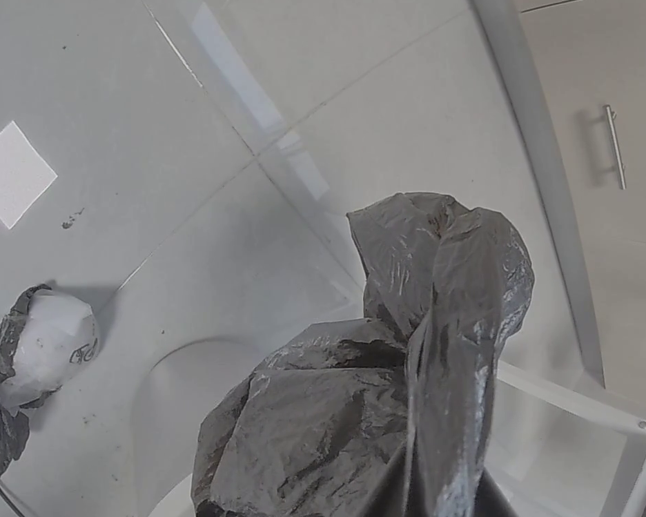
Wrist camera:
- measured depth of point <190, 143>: 36.5 centimetres
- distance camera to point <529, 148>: 62.4 centimetres
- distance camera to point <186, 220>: 37.9 centimetres
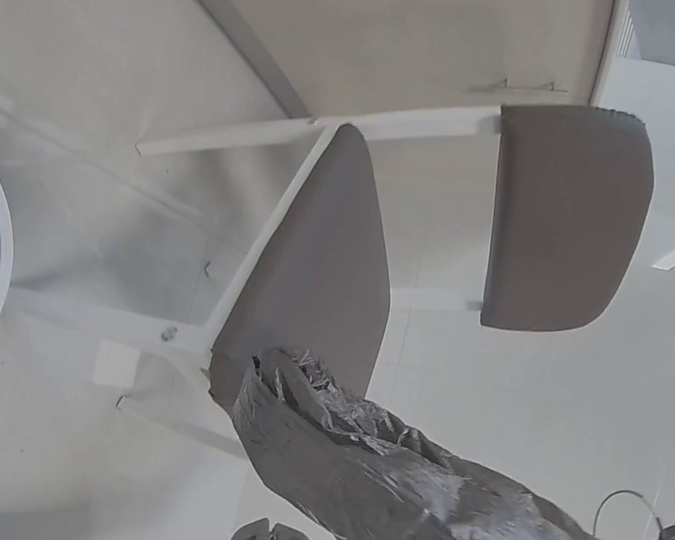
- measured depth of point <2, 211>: 24.9 centimetres
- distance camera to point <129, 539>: 68.5 centimetres
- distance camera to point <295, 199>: 38.4 centimetres
